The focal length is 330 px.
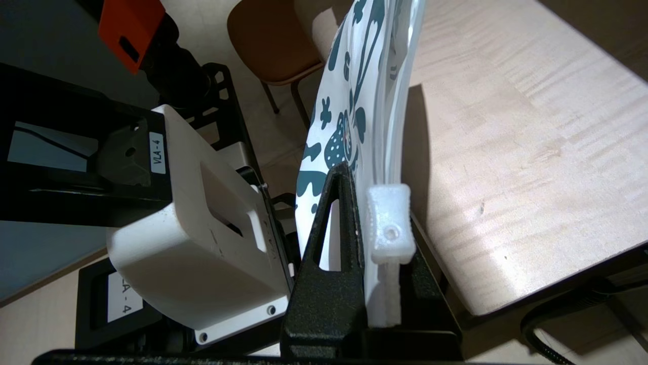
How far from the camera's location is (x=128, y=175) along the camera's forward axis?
0.227 m

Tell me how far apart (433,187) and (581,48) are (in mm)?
189

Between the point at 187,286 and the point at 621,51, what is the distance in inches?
17.20

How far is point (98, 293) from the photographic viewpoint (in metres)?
0.443

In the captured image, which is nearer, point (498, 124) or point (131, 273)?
point (131, 273)

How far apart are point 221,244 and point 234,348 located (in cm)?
19.6

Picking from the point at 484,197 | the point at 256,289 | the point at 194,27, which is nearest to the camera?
the point at 484,197

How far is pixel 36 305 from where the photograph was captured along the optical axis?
1.486 m

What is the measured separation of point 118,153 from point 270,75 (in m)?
0.658

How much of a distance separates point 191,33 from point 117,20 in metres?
1.657

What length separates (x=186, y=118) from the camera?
616mm

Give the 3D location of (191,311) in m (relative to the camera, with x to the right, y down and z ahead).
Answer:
(-0.141, 0.141, 0.346)

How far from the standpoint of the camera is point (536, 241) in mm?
234

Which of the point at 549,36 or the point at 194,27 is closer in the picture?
the point at 549,36

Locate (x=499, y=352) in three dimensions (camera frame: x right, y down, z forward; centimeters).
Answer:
(46.8, 45.4, 83.7)

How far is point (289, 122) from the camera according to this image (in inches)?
57.24

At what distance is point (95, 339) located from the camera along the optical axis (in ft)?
1.330

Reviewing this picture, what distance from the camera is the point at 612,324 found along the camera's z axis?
76.7cm

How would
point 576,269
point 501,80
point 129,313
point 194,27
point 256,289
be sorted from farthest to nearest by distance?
point 194,27 → point 129,313 → point 256,289 → point 501,80 → point 576,269

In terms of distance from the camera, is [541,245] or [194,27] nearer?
[541,245]

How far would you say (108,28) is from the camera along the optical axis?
471mm

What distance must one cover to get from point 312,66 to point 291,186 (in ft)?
1.916

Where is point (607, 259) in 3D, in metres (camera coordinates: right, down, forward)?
(0.195, 0.054, 0.216)
